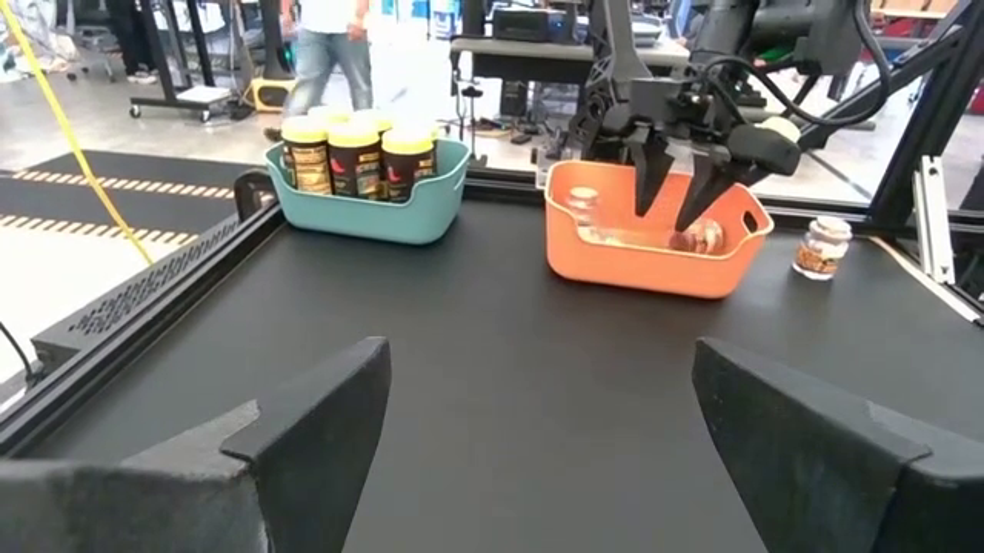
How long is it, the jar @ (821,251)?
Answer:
66mm
